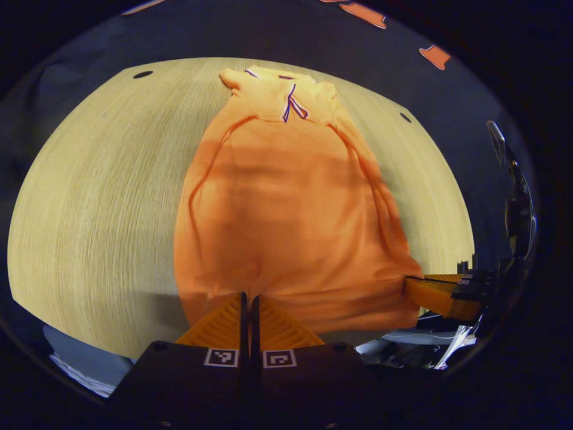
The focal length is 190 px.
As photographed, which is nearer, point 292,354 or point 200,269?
point 292,354

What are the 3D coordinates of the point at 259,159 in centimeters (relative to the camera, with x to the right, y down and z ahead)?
(-3.1, -7.7, 22.3)

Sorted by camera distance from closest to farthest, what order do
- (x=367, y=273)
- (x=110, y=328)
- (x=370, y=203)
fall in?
1. (x=110, y=328)
2. (x=367, y=273)
3. (x=370, y=203)

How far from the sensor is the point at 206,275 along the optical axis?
0.511 ft

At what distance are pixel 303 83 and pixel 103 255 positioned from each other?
1.690 ft

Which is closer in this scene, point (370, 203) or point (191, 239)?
point (191, 239)

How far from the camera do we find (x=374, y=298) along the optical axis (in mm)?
200

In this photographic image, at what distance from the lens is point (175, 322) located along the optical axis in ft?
0.43

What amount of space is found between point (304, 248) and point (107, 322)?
0.24 m

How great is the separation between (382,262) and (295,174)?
0.564ft

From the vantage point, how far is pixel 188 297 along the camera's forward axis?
0.14 meters

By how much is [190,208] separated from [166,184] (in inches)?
1.88

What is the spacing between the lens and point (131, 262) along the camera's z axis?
137 millimetres

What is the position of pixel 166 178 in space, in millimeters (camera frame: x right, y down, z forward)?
(-134, -48, 182)

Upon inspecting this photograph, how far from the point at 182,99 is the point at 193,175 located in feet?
0.68

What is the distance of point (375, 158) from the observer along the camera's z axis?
0.958ft

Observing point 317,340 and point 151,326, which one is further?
point 151,326

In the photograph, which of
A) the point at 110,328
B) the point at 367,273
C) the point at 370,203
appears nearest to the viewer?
the point at 110,328

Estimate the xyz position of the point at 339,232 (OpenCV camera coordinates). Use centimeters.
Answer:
(6.2, 2.2, 21.7)

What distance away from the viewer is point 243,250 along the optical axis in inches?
6.97

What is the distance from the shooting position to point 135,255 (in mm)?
141

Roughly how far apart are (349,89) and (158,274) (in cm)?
66.8

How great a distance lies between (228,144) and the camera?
8.73 inches
